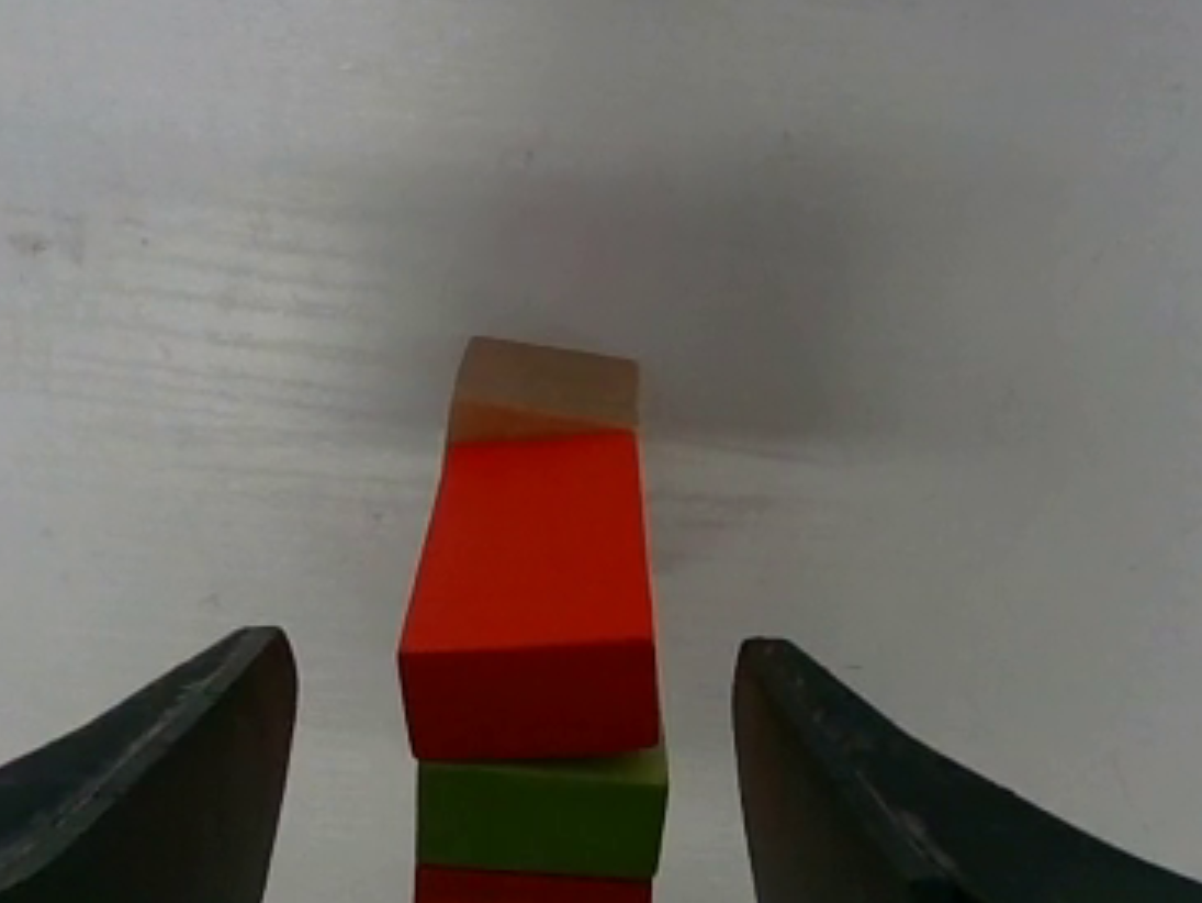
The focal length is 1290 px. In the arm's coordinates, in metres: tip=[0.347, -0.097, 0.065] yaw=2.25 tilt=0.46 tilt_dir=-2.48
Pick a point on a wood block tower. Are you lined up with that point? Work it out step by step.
Wood block tower: at (525, 650)
Where the gripper would land: (512, 661)
Error right in the picture: about 0.003 m
Error up in the picture: about 0.016 m
Picture right, in the arm's axes = (cos(yaw), sin(yaw)) = (cos(2.25), sin(2.25)) = (-0.628, 0.778)
Picture up, in the arm's axes = (-sin(yaw), cos(yaw)) = (-0.778, -0.628)
Move = error right * picture right + error up * picture up = 0.003 * (-0.628, 0.778) + 0.016 * (-0.778, -0.628) = (-0.014, -0.008) m
Goal = tip + move = (0.347, -0.097) + (-0.014, -0.008) = (0.333, -0.105) m
Length of the move = sqrt((-0.014)^2 + (-0.008)^2) = 0.016 m
Lined up (within 0.02 m)? 0.016 < 0.02, so yes
